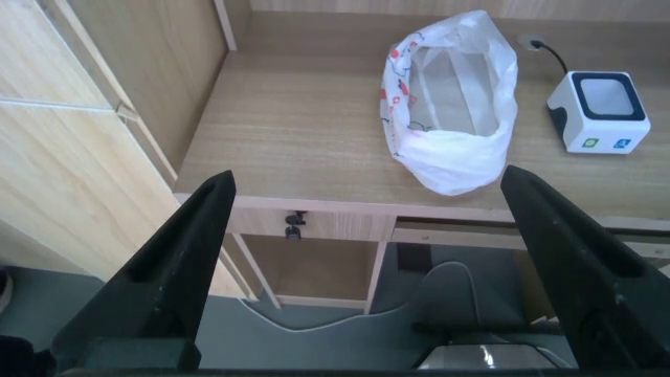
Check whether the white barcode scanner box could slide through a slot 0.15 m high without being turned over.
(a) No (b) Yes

(b) Yes

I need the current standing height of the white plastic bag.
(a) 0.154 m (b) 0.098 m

(b) 0.098 m

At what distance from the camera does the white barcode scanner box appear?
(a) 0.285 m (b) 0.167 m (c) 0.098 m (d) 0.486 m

(d) 0.486 m

